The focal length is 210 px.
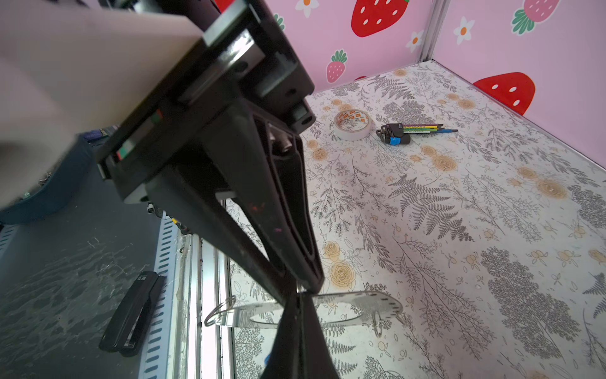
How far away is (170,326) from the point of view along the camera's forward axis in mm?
326

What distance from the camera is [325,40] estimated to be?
628mm

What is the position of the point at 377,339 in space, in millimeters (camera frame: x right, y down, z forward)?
(106, 197, 289)

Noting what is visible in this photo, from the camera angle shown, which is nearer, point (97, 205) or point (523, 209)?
point (523, 209)

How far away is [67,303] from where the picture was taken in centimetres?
36.4

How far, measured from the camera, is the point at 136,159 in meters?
0.089

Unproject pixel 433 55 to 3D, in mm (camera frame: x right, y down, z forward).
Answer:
(451, -405, 713)

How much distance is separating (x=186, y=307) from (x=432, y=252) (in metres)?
0.406

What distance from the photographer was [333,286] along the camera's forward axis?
334mm

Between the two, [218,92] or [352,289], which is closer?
[218,92]

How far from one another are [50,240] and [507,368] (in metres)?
0.805

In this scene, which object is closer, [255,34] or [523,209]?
[255,34]

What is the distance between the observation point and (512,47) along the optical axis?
509 mm

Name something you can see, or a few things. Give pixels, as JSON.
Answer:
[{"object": "keyring", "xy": [360, 305]}]

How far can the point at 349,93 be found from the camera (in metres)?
0.644

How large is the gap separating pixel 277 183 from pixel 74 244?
1.891ft

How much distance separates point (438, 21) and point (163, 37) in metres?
0.864

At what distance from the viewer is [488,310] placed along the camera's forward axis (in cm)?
29.3
